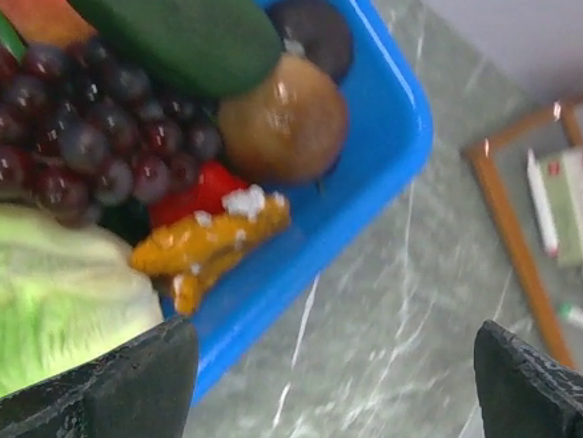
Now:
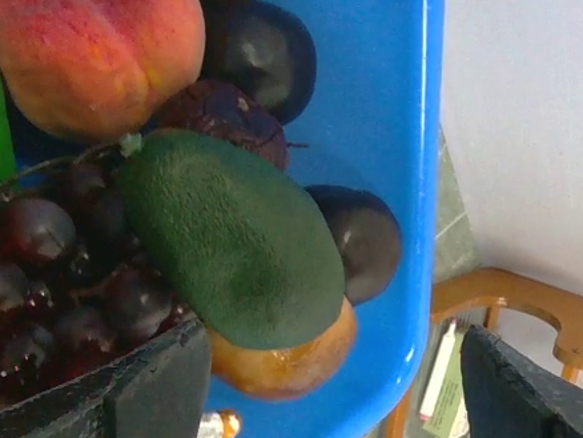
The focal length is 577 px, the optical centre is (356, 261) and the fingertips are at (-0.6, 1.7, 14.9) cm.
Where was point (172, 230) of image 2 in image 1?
out of view
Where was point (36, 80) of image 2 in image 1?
[22, 6]
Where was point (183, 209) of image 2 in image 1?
out of view
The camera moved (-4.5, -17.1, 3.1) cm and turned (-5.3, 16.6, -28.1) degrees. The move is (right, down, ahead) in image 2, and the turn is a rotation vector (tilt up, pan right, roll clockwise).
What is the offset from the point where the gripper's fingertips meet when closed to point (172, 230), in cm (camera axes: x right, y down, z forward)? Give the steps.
Same point in image 1: out of view, so can't triangulate
Estimated depth ≈ 15.9 cm
Right of the camera = (x - centre x) * depth / focal length = (172 - 356) * 15.9 / 577 = -5.1 cm
Down from the camera = (y - centre y) * depth / focal length = (230 - 261) * 15.9 / 577 = -0.9 cm
From the fingertips = (right, down, depth) - fingertips = (-5.1, -0.9, 15.9) - (-0.6, 1.7, 14.9) = (-4.5, -2.6, 1.0) cm
Between the fingers? no
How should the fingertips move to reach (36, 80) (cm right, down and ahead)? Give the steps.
Same point in image 1: (22, 6)
Lens distortion: small
With the camera's turn undone = (22, 6) rotated by (5.3, -16.6, 28.1) degrees = (-37, -338)
Parallax in y = -338 - 80 = -418 px
Pixels from centre = -338 - 261 = -599 px
Depth = (focal length * move down - pixels from centre * move ahead) / parallax = (577 * (-17.1) - (-599) * 3.1) / (-418) = (-9866.7 - (-1856.9)) / (-418) = -8009.8 / (-418) = 19.2 cm
Right of the camera ≈ -10.8 cm
Down from the camera ≈ -6.1 cm
From the fingertips = (right, down, depth) - fingertips = (-10.8, -6.1, 19.2) - (-0.6, 1.7, 14.9) = (-10.2, -7.8, 4.3) cm
Between the fingers? no
